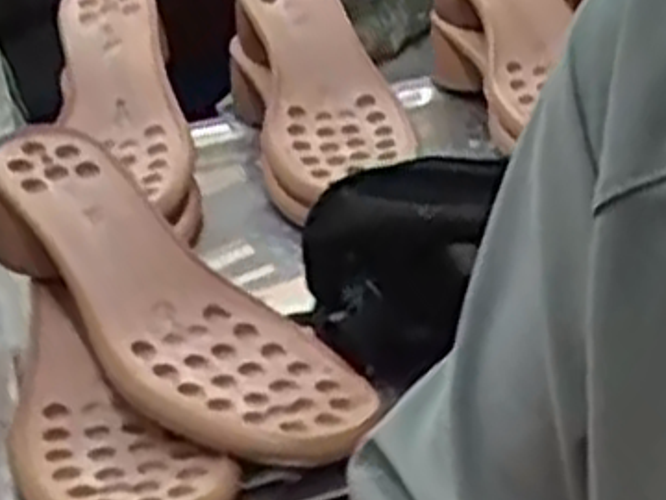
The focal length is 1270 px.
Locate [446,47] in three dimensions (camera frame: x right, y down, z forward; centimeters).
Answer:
(8.9, -15.9, 99.5)

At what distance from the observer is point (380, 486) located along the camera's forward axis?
0.41 metres

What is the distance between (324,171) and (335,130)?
4.4cm

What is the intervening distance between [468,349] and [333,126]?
45.4cm

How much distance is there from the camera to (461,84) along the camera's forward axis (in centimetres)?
97.6

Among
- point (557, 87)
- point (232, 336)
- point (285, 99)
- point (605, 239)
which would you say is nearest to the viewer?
point (605, 239)

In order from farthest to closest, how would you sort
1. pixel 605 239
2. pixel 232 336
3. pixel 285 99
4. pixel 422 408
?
pixel 285 99 → pixel 232 336 → pixel 422 408 → pixel 605 239

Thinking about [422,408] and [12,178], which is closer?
[422,408]

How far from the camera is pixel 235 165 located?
872 millimetres

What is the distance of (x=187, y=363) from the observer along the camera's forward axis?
0.56m

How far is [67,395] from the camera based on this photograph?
569 millimetres

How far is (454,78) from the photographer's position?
3.201ft

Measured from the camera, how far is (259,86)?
87.9 cm

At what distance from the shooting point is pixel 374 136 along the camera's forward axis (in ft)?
2.61

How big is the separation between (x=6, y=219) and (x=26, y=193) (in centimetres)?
1.7

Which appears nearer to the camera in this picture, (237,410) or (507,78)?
(237,410)

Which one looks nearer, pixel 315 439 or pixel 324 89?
pixel 315 439

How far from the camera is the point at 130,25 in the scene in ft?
2.86

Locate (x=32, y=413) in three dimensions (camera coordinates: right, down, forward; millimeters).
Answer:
(-132, 72, 559)

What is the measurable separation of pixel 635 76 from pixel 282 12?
0.59m

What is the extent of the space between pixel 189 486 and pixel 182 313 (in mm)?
104

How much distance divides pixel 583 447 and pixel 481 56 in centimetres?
56.6

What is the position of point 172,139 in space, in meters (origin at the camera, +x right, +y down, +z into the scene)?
(-0.100, -0.069, 0.795)
